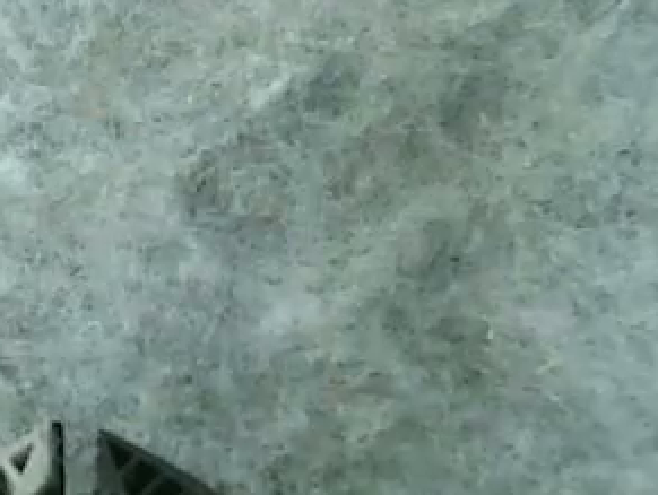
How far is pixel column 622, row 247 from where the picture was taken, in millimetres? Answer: 159 millimetres
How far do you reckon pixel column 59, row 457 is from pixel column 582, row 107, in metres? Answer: 0.095 metres
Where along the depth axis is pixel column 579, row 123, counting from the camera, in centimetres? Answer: 16.4 centimetres
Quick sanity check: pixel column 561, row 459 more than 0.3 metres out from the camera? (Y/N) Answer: N
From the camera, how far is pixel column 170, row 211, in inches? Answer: 5.9 inches
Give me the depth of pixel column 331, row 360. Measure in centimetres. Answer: 14.6 centimetres
